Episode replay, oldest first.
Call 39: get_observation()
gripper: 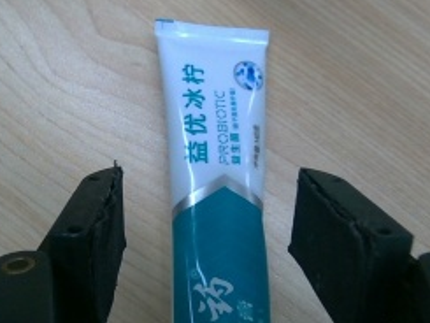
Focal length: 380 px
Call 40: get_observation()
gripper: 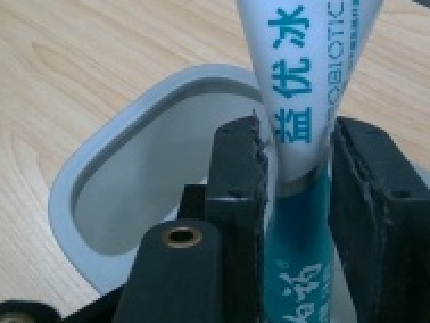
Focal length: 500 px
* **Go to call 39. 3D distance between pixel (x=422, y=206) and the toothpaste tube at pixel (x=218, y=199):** 8 centimetres
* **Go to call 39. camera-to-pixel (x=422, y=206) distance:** 16 centimetres
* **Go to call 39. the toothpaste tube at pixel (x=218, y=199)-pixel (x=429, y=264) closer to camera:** pixel (x=429, y=264)
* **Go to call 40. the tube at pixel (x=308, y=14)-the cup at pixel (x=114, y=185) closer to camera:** the tube
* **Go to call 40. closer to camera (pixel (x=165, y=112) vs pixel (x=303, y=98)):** pixel (x=303, y=98)
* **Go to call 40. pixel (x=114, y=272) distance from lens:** 12 centimetres
